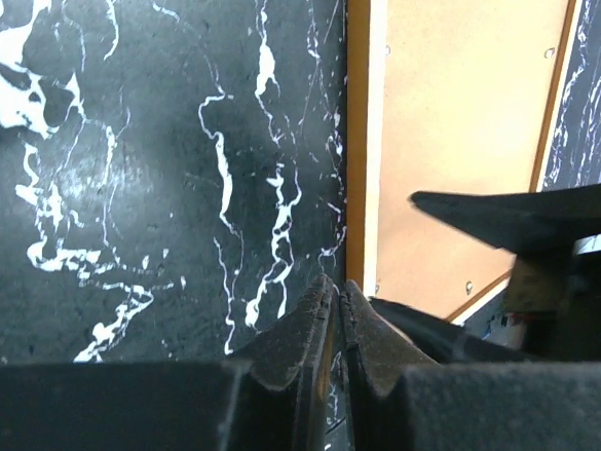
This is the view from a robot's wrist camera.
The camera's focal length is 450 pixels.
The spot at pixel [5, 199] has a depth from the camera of 20.1 cm.
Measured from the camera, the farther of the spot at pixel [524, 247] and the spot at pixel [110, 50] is the spot at pixel [524, 247].
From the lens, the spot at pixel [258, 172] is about 28.0 cm away.
